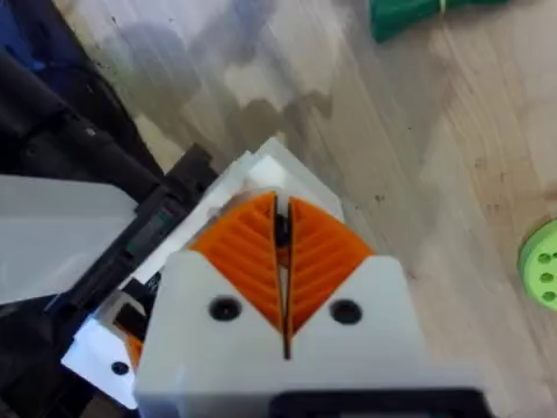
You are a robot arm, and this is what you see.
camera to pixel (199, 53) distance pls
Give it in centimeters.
It's about 34.6 cm away.
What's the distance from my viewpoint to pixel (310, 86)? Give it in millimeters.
Its depth is about 343 mm.
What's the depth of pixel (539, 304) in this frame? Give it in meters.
Around 0.399 m.
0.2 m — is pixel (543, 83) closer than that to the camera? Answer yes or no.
No
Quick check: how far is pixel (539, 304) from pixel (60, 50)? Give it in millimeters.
475 mm
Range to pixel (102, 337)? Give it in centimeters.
Close to 23.8 cm.
